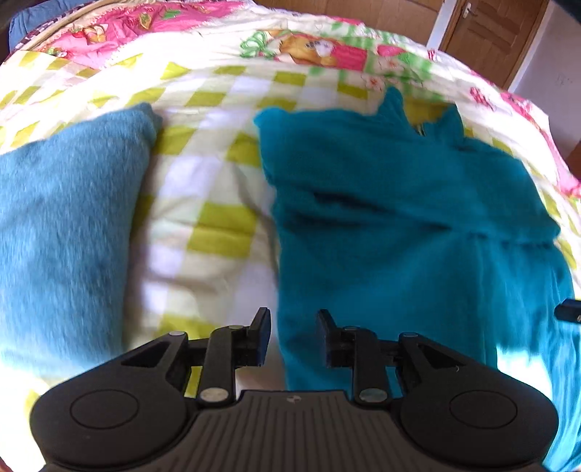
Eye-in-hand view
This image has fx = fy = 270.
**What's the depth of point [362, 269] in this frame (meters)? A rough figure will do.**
0.21 m

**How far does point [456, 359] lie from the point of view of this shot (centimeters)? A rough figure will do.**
7 cm

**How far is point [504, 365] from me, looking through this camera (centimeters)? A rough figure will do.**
20 cm

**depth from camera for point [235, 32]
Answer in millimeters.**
425 mm

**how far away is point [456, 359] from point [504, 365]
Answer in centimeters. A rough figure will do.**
22 cm

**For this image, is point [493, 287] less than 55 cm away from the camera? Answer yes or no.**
yes

